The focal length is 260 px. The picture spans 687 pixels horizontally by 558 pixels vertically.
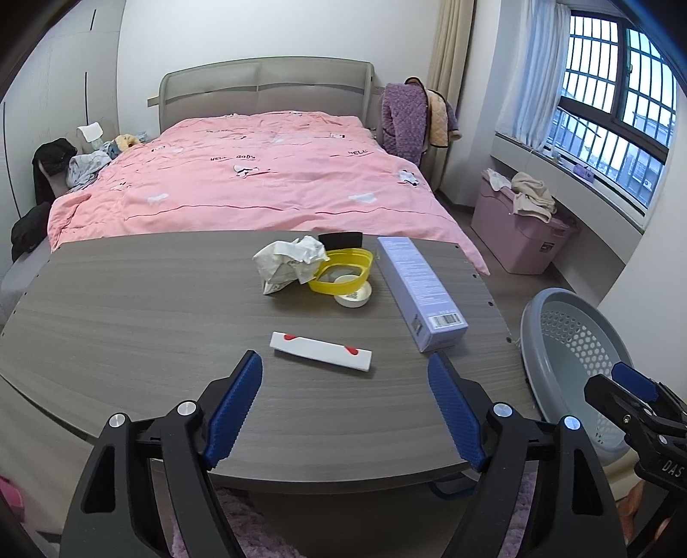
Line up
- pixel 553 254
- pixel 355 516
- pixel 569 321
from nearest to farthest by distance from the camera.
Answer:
1. pixel 569 321
2. pixel 355 516
3. pixel 553 254

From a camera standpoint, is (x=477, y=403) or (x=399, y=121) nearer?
(x=477, y=403)

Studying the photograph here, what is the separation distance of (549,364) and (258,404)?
0.274 metres

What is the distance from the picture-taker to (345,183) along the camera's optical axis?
740 mm

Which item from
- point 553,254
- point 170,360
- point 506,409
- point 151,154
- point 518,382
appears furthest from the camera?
point 553,254

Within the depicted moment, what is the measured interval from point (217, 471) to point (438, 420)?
0.176 m

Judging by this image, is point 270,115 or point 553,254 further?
point 270,115

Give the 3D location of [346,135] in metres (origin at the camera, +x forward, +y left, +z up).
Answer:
(1.399, -0.011, 0.954)

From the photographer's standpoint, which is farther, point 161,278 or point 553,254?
point 553,254

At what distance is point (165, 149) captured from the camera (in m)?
1.096

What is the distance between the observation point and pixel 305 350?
0.705ft

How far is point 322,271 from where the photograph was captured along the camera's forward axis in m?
0.292

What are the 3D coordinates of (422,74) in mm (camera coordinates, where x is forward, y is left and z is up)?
(1689, -695, 1968)

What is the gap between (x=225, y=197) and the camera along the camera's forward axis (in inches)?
23.48

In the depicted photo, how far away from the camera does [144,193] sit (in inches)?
23.52

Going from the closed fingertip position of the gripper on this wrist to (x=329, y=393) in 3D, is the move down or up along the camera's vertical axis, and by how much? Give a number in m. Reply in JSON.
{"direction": "down", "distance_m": 0.046}

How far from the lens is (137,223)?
499 millimetres

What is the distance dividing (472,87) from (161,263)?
2.296m

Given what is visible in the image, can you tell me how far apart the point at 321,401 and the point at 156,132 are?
2.875 meters

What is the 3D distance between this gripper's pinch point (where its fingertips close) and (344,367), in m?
0.095

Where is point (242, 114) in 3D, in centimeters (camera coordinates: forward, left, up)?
(169.6, 84.1, 146.8)

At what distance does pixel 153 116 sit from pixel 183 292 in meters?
2.717

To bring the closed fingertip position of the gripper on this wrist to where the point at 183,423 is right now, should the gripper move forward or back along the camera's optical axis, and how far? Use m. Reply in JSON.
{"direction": "back", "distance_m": 0.069}

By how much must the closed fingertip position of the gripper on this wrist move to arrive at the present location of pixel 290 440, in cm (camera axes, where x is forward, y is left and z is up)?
(3.9, 3.9, -7.3)

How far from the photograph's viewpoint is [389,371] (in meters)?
0.222

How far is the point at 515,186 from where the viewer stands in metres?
1.271

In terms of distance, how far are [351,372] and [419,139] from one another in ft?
4.777
